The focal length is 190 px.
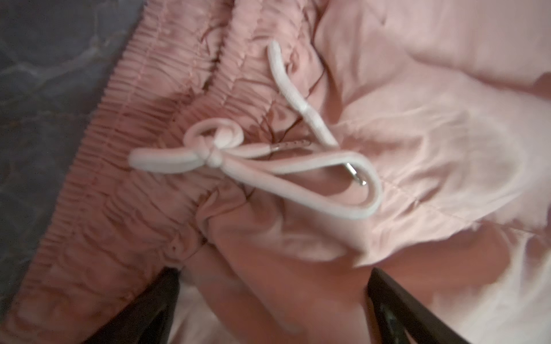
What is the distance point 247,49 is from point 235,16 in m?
0.014

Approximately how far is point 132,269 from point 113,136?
2.26 inches

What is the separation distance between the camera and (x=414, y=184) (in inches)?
3.92

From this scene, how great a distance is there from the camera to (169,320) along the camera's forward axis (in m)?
0.089

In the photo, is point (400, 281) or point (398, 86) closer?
point (398, 86)

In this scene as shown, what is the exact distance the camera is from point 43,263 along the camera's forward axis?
0.277ft

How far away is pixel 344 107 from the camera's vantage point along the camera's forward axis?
88mm

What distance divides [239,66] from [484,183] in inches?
5.32

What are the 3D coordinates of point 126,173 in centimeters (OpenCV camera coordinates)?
(-6.7, 0.1, 8.9)

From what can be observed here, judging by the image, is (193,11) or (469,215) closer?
(193,11)

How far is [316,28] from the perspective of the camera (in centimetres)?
8.8

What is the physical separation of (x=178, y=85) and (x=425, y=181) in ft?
0.426

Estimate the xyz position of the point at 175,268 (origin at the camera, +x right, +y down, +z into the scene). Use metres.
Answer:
(-0.047, 0.043, 0.092)

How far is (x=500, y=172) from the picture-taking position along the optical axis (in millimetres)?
99

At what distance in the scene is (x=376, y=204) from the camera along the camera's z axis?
87mm

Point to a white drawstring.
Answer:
[256, 155]

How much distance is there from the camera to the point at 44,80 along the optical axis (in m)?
0.082
